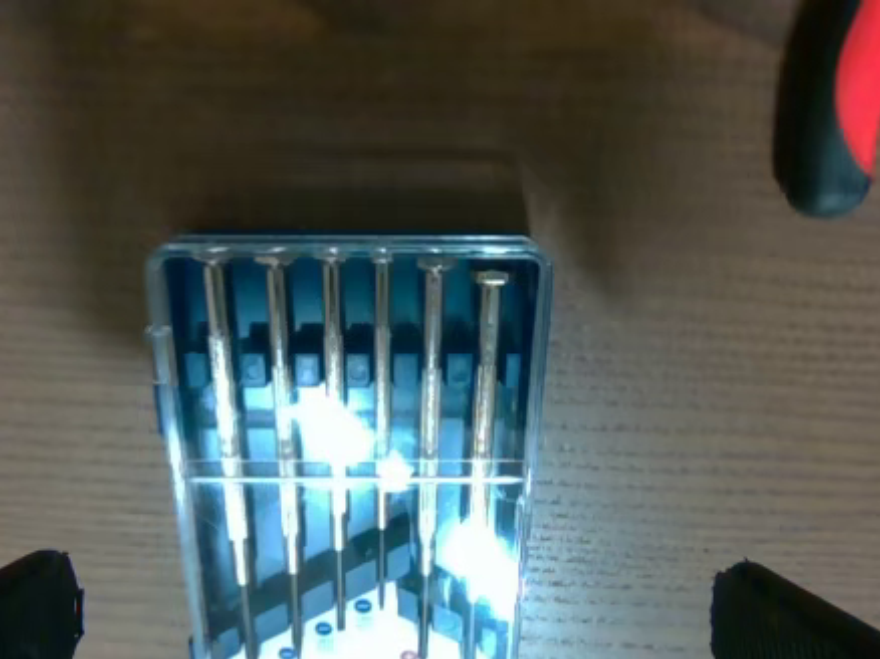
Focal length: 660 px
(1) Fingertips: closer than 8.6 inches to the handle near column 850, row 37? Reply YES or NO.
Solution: YES
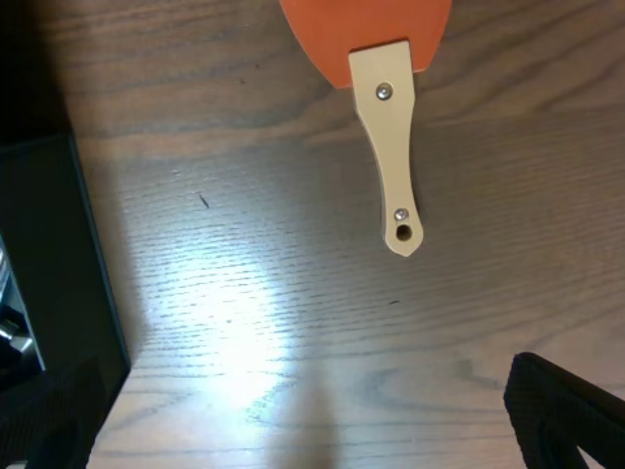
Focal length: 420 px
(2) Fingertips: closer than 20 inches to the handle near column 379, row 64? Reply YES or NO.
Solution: YES
